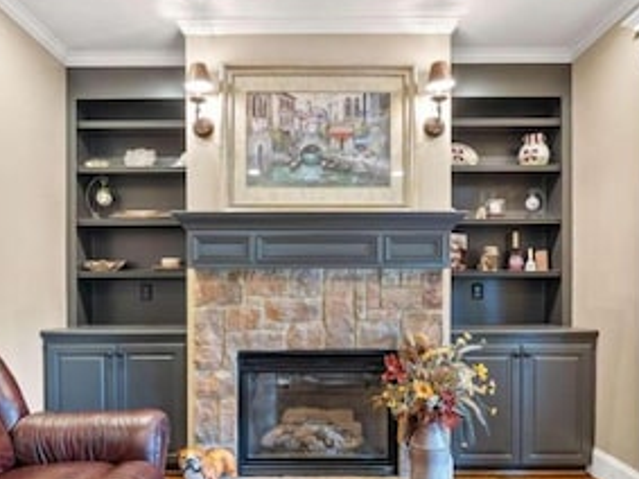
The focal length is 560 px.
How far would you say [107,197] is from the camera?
419 centimetres

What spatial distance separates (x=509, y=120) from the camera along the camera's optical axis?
4086mm

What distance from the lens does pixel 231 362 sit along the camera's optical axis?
3547mm

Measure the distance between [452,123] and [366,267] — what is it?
1315 mm

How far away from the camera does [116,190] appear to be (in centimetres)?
433

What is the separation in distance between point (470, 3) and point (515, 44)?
702 mm

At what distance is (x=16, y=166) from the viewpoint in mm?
3472

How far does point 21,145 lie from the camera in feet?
11.6

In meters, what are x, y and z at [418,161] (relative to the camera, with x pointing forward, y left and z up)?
(3.69, -0.64, 0.48)

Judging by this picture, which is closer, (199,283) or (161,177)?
(199,283)

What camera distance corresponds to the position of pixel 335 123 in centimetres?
370

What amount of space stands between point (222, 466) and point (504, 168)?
2763 mm

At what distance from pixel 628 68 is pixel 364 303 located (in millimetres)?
2094

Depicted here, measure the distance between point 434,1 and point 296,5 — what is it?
2.69 feet

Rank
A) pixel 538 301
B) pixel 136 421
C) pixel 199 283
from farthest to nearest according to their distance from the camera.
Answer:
pixel 538 301, pixel 199 283, pixel 136 421

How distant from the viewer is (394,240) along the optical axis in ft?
11.6

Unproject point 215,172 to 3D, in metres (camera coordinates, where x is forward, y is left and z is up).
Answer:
(3.67, 0.67, 0.40)

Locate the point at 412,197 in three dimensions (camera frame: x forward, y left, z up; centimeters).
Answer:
(365, -60, 24)

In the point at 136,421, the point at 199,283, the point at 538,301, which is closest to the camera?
the point at 136,421

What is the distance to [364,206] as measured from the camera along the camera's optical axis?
3648 mm

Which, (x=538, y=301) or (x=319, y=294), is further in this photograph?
(x=538, y=301)

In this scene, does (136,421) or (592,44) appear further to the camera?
(592,44)

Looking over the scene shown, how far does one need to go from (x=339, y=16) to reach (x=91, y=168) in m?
2.02
